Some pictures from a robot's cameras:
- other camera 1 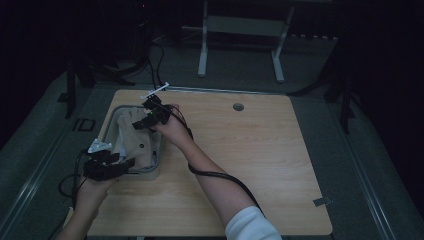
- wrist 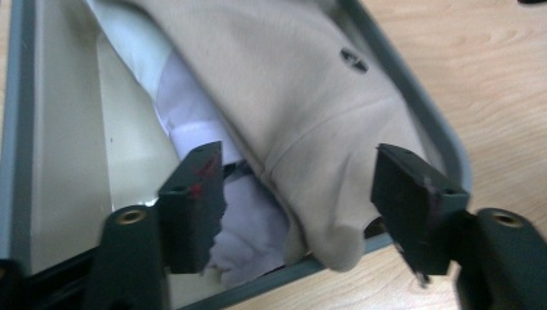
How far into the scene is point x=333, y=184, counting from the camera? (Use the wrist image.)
10.1 centimetres
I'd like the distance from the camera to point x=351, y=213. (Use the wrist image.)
10.0 centimetres
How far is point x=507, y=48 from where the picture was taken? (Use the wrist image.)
35.2 centimetres
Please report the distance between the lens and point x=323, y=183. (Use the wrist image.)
10.3 centimetres
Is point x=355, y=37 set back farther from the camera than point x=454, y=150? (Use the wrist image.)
yes
